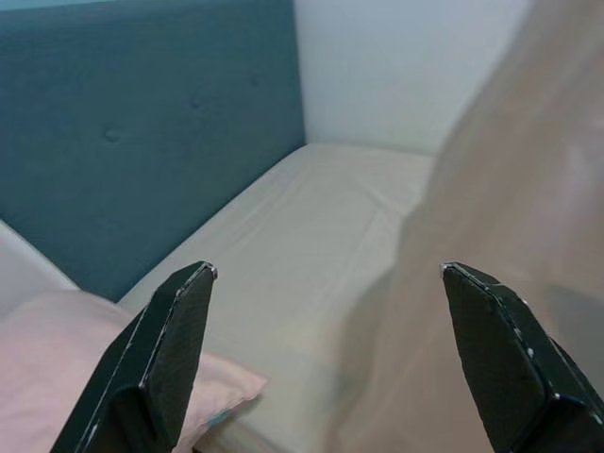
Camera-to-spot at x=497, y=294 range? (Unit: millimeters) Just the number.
87
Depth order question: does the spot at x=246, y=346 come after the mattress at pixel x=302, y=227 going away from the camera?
No.
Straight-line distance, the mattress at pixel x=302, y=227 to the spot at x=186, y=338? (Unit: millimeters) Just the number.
769
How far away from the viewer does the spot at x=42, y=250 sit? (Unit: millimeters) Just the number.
629
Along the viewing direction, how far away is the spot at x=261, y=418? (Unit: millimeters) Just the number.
505
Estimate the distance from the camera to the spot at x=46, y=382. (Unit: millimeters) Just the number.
399
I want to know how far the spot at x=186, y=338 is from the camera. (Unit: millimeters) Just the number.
88
